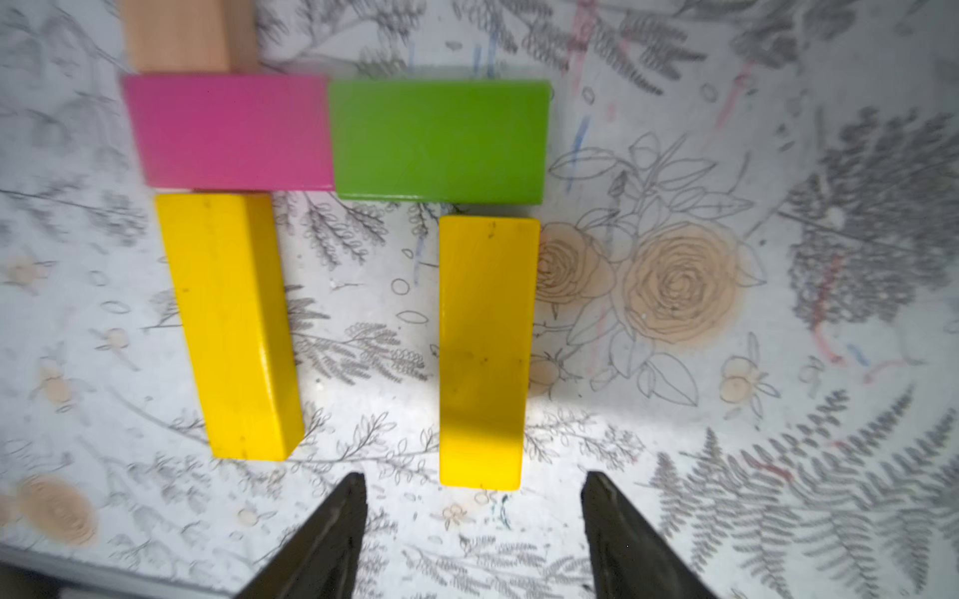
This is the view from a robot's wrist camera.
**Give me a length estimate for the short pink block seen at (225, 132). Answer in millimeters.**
Approximately 58 millimeters

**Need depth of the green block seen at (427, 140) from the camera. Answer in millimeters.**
Approximately 95 millimeters

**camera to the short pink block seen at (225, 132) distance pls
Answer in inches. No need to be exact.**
Approximately 4 inches

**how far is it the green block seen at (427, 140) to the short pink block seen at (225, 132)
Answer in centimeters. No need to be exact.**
Approximately 6 centimeters

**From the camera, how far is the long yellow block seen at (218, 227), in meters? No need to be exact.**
Approximately 0.11 meters

